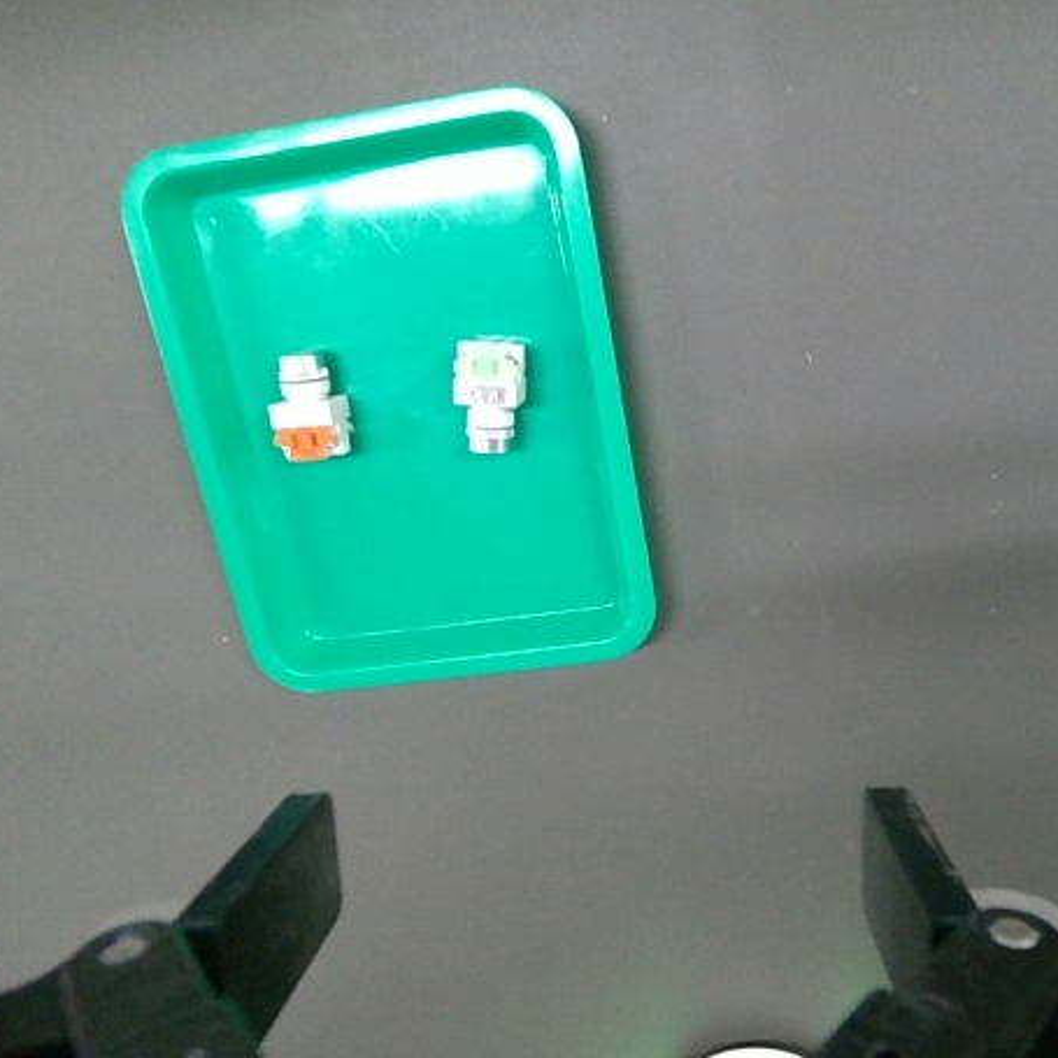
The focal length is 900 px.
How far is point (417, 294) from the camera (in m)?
0.54
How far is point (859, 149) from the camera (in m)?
0.49
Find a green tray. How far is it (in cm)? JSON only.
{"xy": [391, 233], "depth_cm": 52.6}
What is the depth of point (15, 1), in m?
0.51
